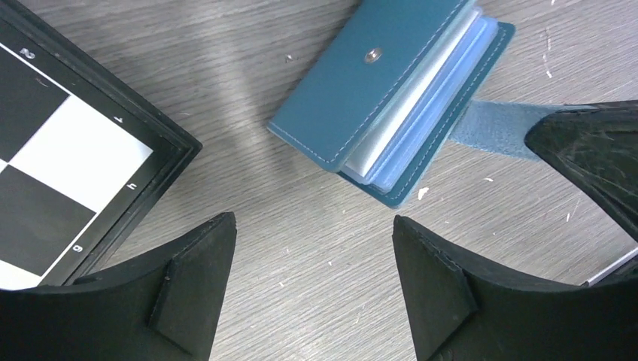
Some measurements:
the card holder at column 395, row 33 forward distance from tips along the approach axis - 2.6 in.
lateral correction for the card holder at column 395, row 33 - Right 1.5 in.
